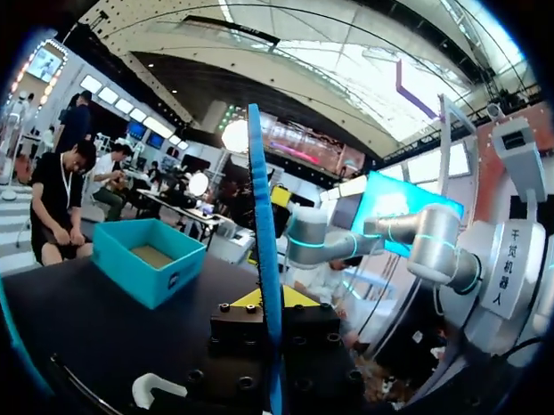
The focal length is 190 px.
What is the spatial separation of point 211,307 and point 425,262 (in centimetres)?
63.8

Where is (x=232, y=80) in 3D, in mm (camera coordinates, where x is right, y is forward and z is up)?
(-1414, 5009, 4146)

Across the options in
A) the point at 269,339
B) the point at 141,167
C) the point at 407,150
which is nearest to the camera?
the point at 269,339

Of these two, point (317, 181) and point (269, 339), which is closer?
point (269, 339)

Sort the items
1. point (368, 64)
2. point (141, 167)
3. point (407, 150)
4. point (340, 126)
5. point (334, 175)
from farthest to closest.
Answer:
point (334, 175) > point (340, 126) > point (407, 150) > point (141, 167) > point (368, 64)

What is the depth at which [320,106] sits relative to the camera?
5.04 metres

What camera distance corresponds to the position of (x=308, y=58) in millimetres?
3834

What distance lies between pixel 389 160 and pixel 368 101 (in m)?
2.31

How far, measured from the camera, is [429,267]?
11.77 inches

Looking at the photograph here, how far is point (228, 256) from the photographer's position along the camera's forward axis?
257.4cm

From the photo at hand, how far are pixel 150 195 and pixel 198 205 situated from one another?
2.394 feet

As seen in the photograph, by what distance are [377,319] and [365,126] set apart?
536.3 centimetres

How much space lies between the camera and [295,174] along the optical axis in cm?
684.3

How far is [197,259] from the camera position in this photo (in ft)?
2.17

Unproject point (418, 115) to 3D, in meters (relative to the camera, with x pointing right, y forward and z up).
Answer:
(3.662, 3.434, 2.440)

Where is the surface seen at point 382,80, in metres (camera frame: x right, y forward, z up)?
(2.606, 3.334, 3.173)

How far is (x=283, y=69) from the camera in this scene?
437.3cm

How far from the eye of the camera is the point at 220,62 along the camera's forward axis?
4.35 m

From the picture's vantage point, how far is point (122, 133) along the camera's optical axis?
4.42m

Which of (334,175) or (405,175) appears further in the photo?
(334,175)

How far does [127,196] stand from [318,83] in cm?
532.0

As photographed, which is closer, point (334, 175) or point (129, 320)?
point (129, 320)

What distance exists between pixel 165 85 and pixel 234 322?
8632 millimetres
